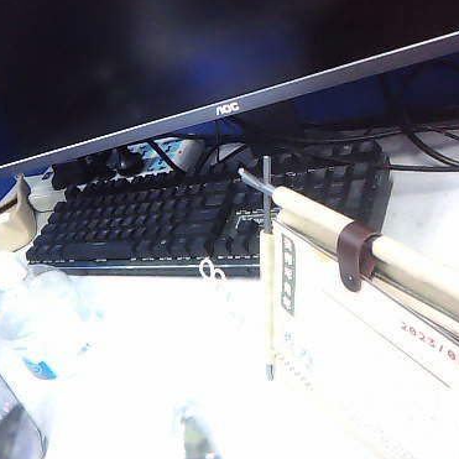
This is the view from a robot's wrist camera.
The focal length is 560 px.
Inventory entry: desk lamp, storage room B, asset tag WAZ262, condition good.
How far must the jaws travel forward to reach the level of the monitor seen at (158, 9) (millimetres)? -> 439 mm
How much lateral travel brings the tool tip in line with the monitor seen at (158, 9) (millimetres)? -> 5 mm to the right
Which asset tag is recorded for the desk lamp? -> The desk lamp's asset tag is WAZ262.
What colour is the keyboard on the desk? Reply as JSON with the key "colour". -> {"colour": "black"}
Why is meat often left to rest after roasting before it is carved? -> Resting lets the juices settle back into the meat so that fewer run out when it is cut.
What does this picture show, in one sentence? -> It shows a cluttered white desk with a black keyboard beneath an AOC screen, tangled cables behind it, and a pale item with a brown strap and printed text in the foreground.
